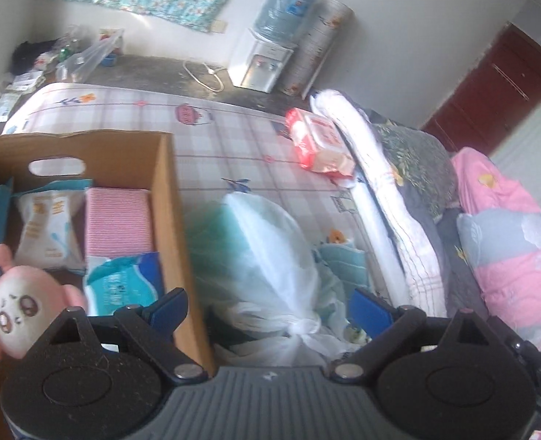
Where in the image do you see the knotted white plastic bag, and how far from the camera (in inches)?
=> (266, 241), 10.5 inches
